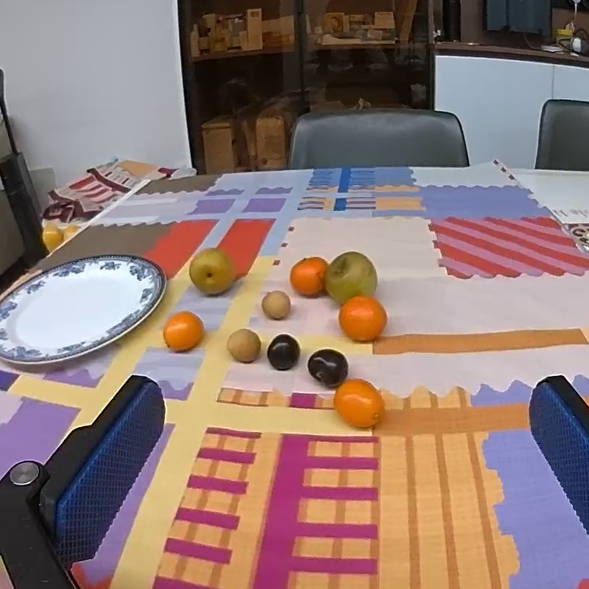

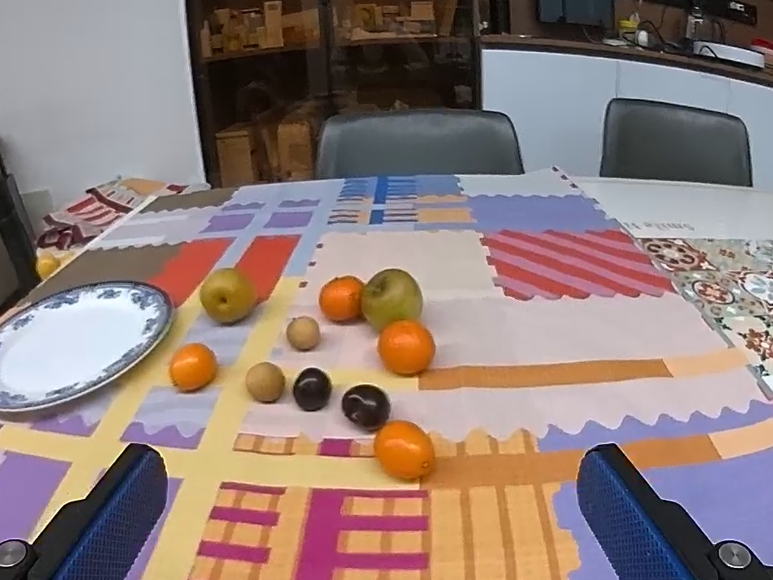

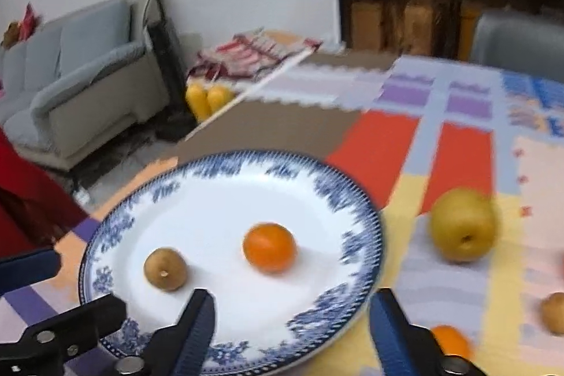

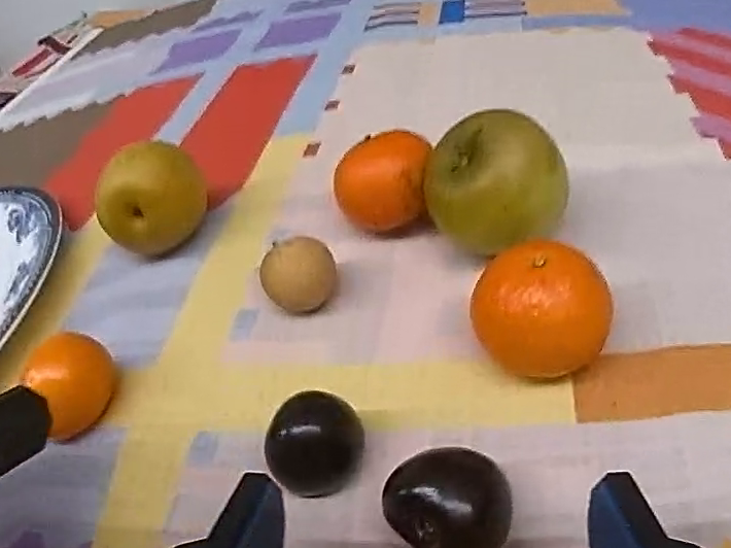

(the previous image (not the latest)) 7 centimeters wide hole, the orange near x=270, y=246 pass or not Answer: Yes
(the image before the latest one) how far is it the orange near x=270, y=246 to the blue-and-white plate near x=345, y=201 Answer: 8 centimeters
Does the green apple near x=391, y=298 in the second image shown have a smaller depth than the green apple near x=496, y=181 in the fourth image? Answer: No
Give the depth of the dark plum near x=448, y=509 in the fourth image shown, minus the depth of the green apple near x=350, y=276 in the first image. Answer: -27 centimeters
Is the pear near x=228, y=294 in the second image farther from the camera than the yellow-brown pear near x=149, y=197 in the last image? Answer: Yes
